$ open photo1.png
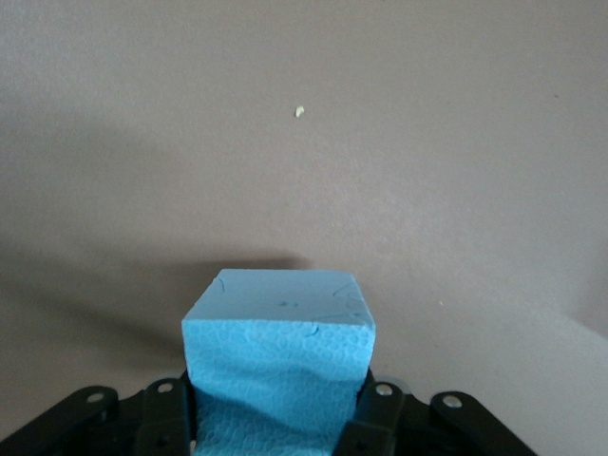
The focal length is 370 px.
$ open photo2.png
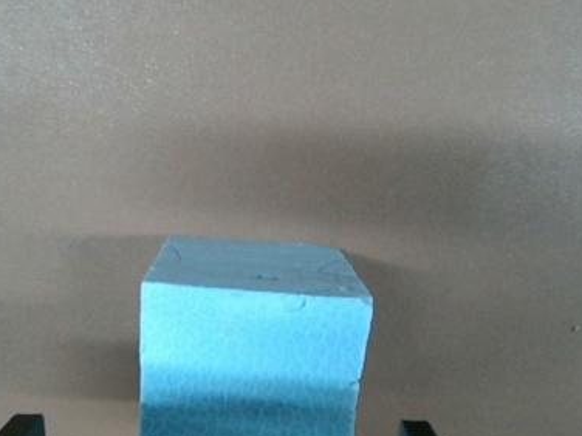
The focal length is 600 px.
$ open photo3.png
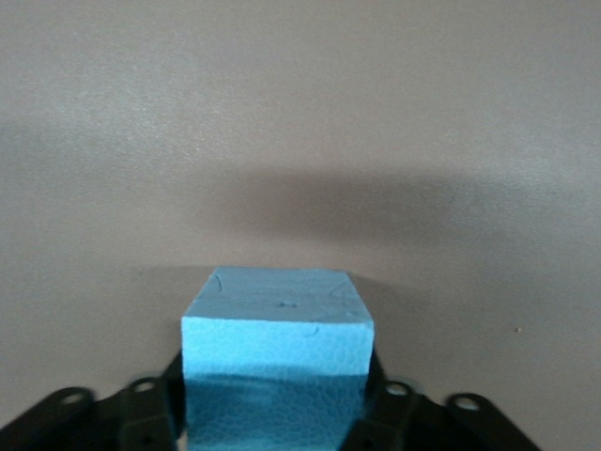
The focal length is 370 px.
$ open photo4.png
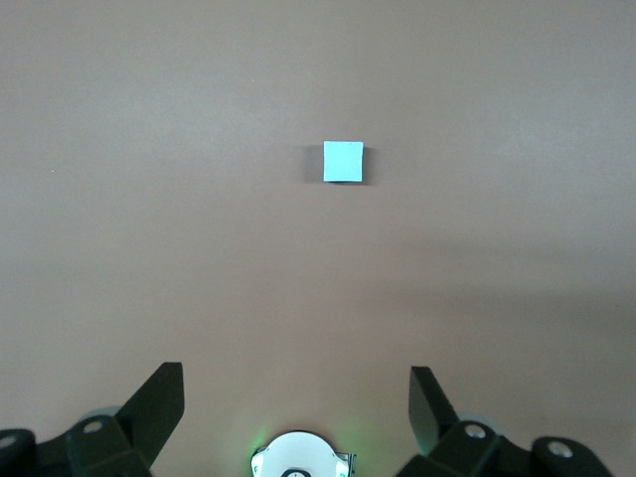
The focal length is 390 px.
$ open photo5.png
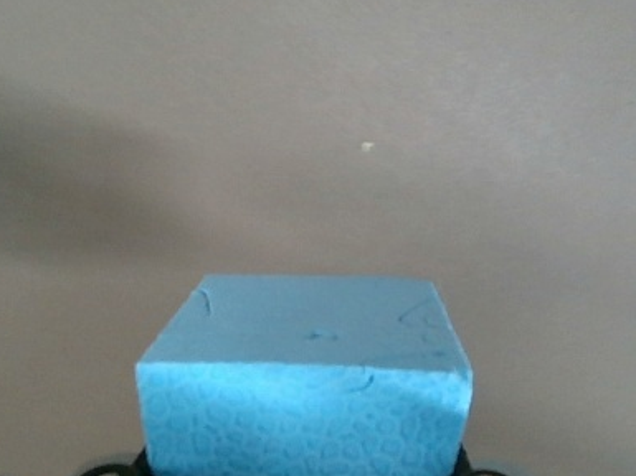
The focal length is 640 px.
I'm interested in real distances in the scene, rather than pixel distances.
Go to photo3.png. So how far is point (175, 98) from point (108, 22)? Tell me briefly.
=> 1.5 in or so.
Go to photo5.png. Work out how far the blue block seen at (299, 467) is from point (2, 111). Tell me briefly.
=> 9.5 in
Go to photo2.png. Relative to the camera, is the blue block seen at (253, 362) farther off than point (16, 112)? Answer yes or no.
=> no
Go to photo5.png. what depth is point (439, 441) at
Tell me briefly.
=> Somewhere near 4.6 in.
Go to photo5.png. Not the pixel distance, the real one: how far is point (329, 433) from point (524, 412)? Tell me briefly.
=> ~13.3 in
